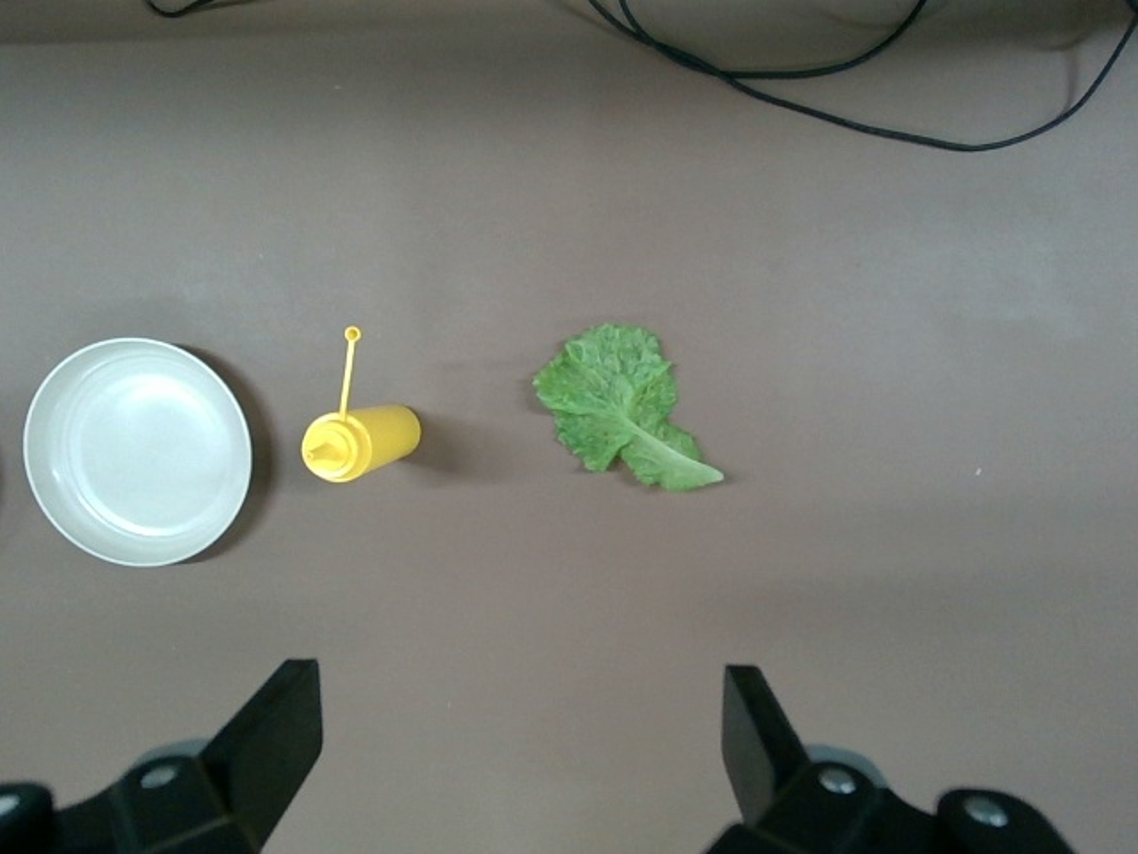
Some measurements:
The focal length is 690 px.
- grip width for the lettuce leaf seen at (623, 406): 10.4 cm
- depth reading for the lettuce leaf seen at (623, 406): 57.5 cm
